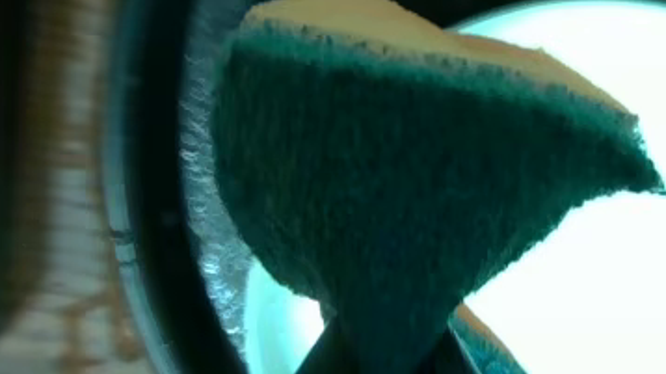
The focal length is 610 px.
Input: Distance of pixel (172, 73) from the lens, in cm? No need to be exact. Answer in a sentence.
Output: I'd estimate 17 cm.
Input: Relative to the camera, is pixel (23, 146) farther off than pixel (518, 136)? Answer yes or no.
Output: yes
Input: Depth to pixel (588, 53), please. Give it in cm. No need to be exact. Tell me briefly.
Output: Close to 17 cm.
